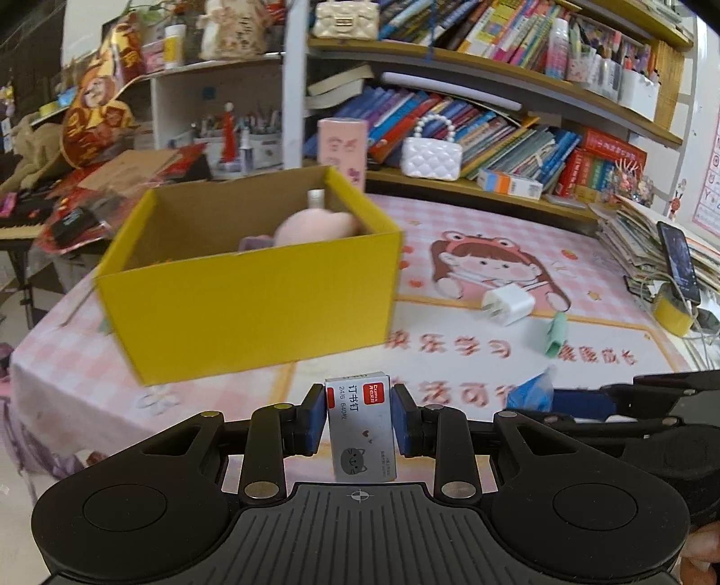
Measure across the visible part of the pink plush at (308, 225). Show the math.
Actual size ≈ 8.0 cm
Edge pixels: (276, 229), (357, 220)
Size in pixels = √((357 − 276)² + (229 − 220)²) = 81 px
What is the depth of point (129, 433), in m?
0.23
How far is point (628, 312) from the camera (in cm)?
40.9
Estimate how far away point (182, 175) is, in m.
0.60
